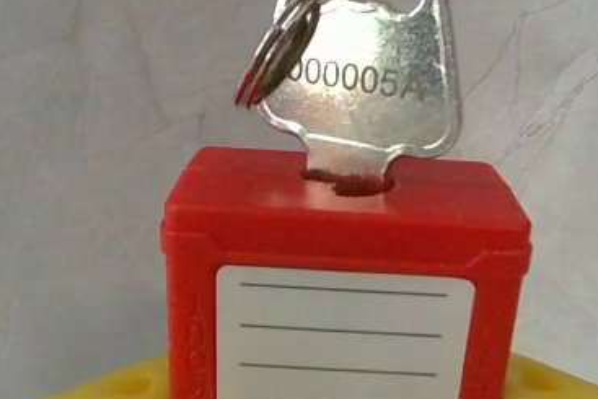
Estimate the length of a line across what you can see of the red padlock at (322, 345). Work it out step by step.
Physical size ≈ 3.6 cm
Opposite edges: (170, 341), (509, 350)
Size in the image = sqrt((509 - 170)^2 + (350 - 341)^2) = 339 px
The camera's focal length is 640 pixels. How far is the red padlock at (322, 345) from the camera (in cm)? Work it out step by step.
Distance from the camera = focal length * physical size / size in the image = 640 * 3.6 / 339 = 6.8 cm
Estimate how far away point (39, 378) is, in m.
0.27
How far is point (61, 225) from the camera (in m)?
0.28
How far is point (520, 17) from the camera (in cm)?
26.3
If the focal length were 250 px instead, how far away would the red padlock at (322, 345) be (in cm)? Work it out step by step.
Distance from the camera = focal length * physical size / size in the image = 250 * 3.6 / 339 = 2.7 cm
